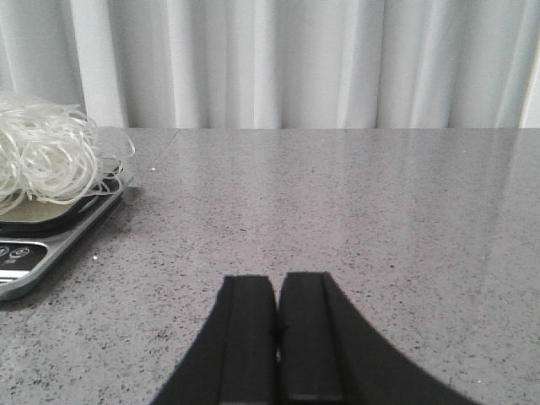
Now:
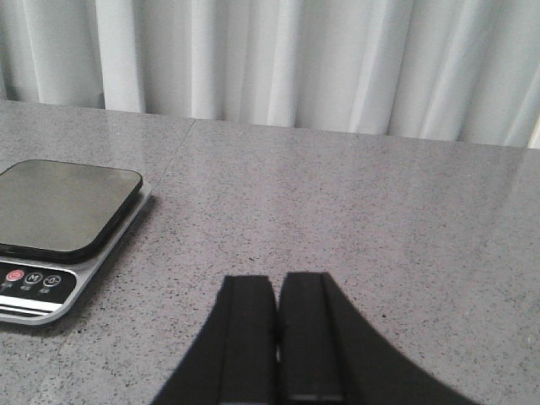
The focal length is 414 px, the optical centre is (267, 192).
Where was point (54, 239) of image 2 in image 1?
[23, 213]
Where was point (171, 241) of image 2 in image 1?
[155, 221]
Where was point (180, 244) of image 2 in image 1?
[165, 223]
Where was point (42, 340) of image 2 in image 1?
[7, 314]
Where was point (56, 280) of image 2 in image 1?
[24, 252]
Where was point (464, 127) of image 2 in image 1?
[452, 115]
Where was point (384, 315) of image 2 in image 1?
[392, 267]
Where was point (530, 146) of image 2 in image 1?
[522, 126]
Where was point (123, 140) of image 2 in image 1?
[105, 147]
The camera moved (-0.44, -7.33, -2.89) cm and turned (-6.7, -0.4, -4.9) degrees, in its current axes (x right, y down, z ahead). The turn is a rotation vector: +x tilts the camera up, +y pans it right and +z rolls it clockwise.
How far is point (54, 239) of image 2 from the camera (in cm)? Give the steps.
Same point in image 1: (23, 213)
Lens distortion: small
Corrected for the turn = (23, 213) rotated by (6.7, 0.4, 4.9) degrees = (27, 144)
Shift in y = 144 − 239 = -95 px
Pixels from centre = 144 − 192 = -48 px
Depth = (focal length × move down − pixels from centre × move ahead) ÷ shift = (414 × (-7.33) − (-48) × (-2.89)) ÷ (-95) = (-3034.62 − 138.72) ÷ (-95) = -3173.34 ÷ (-95) = 33.4 cm
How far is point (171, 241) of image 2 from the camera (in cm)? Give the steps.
Same point in image 1: (155, 221)
Lens distortion: small
Corrected for the turn = (155, 221) rotated by (6.7, 0.4, 4.9) degrees = (158, 163)
Shift in y = 163 − 241 = -78 px
Pixels from centre = 163 − 192 = -29 px
Depth = (focal length × move down − pixels from centre × move ahead) ÷ shift = (414 × (-7.33) − (-29) × (-2.89)) ÷ (-78) = (-3034.62 − 83.81) ÷ (-78) = -3118.43 ÷ (-78) = 40.0 cm
